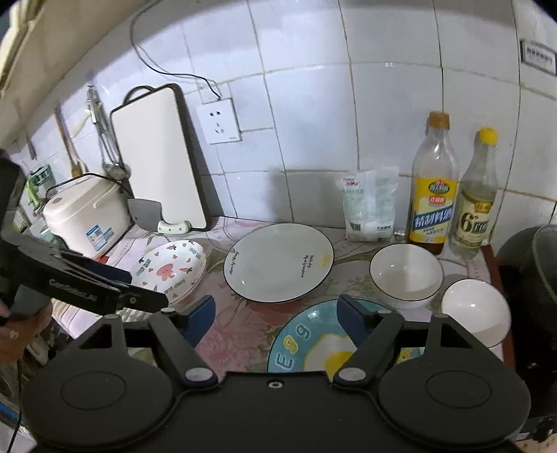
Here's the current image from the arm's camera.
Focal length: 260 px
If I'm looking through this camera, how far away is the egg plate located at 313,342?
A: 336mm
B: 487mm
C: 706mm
A

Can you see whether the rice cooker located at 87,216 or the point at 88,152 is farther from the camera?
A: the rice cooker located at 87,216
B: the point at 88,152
B

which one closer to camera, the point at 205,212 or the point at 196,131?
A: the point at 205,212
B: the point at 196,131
B

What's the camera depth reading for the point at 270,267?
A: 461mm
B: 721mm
A

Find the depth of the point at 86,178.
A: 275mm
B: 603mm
B

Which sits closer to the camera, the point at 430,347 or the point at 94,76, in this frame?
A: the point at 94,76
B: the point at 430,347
B

